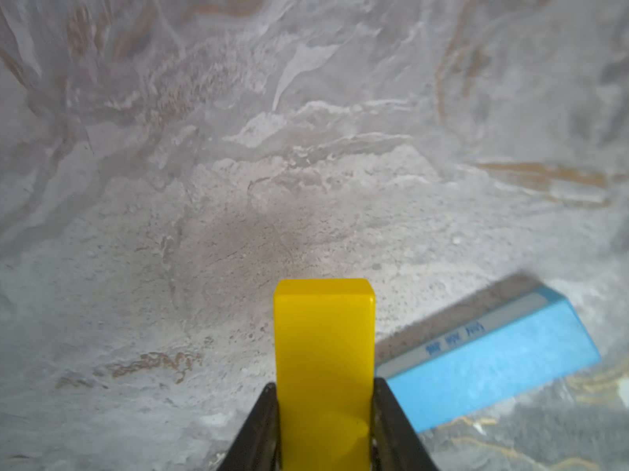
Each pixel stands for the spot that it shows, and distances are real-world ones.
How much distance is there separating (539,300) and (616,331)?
3.9 centimetres

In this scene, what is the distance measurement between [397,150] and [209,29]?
0.103 meters

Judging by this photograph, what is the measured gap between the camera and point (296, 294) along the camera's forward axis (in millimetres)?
73

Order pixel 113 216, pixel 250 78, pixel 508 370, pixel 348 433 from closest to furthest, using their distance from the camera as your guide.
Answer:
pixel 348 433
pixel 508 370
pixel 250 78
pixel 113 216

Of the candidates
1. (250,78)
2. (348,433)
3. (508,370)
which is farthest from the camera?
(250,78)

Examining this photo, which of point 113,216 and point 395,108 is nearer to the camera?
point 395,108

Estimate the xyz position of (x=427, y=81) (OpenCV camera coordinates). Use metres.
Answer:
(0.047, -0.060, 0.109)

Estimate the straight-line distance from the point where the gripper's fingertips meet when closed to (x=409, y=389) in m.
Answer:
0.045

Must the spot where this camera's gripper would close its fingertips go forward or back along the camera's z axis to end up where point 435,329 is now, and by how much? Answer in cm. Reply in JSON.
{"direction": "forward", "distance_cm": 2.9}

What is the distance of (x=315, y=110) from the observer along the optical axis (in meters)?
0.121

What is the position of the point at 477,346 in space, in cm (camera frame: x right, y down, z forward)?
(6.8, 4.3, 10.6)

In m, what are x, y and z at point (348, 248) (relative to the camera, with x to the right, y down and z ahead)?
(0.017, 0.006, 0.127)

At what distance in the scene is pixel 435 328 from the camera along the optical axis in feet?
0.404

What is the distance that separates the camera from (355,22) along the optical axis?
0.113 m

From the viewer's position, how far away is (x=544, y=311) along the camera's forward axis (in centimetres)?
9.9

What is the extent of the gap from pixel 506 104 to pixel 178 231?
0.539 ft

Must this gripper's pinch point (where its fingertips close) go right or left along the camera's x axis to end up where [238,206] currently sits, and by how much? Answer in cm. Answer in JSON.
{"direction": "left", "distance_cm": 4.3}

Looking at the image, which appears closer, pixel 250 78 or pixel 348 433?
pixel 348 433

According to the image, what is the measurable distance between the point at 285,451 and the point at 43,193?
19.4 cm

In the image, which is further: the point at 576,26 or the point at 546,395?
the point at 546,395

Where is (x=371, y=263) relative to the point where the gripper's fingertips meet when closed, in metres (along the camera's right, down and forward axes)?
(0.023, -0.039, 0.031)

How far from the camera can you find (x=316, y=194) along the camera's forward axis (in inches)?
4.99

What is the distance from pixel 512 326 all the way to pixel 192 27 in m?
0.188

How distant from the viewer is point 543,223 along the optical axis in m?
0.107

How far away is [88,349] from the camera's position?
17.5 cm

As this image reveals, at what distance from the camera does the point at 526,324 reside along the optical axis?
0.101m

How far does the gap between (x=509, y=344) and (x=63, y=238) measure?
0.798 ft
